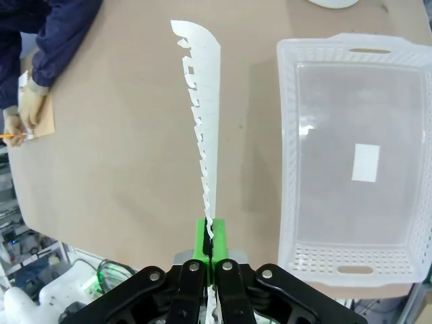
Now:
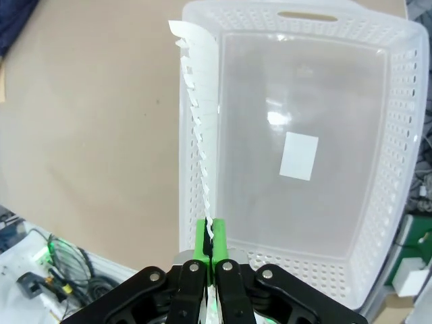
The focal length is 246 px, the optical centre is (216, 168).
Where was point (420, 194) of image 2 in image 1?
out of view
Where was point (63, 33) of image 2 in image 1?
[127, 63]
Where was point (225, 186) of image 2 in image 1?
[306, 195]
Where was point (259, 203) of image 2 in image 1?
[336, 206]
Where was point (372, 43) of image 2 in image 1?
[411, 65]
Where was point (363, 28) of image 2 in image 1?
[407, 56]
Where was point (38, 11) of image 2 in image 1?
[90, 41]
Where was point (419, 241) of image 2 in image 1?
out of view
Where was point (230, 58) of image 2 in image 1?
[305, 85]
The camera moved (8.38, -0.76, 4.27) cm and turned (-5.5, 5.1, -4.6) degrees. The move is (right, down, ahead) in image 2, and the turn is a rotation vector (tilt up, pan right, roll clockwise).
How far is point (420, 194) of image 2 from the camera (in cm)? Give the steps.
Same point in image 1: out of view, so can't triangulate
Depth ≈ 91.0 cm
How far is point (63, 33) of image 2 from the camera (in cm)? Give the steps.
Same point in image 1: (127, 63)
Lens distortion: too large to triangulate
Depth ≈ 31.6 cm
